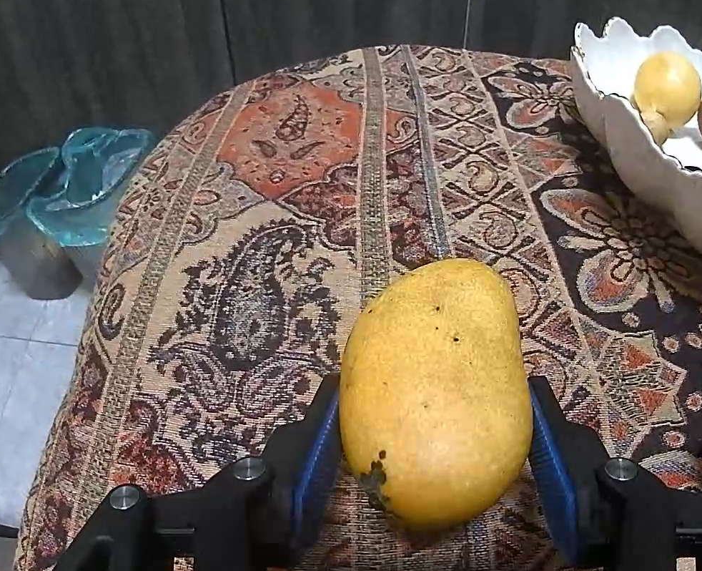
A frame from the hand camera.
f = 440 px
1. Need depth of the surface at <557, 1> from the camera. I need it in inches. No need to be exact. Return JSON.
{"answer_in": 21}
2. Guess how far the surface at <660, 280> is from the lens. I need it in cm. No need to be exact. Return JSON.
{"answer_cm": 17}
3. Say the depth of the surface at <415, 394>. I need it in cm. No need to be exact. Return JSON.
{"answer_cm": 9}
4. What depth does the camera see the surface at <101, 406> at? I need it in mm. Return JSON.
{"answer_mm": 151}
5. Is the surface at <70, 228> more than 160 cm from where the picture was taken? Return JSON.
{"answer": false}
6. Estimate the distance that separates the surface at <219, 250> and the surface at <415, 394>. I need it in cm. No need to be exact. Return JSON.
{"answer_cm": 14}
